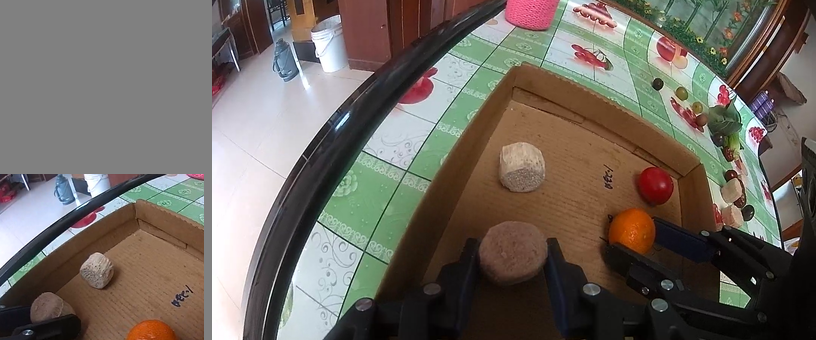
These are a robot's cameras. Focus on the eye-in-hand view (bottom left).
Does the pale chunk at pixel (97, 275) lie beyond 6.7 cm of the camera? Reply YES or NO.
YES
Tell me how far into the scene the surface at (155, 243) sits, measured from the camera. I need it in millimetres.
approx. 194 mm
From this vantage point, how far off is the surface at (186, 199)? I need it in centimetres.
approx. 24.9 cm
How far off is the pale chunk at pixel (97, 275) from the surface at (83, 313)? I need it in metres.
approx. 0.035 m
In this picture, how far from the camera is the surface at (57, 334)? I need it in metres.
approx. 0.114 m
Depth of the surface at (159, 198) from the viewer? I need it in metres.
approx. 0.265 m
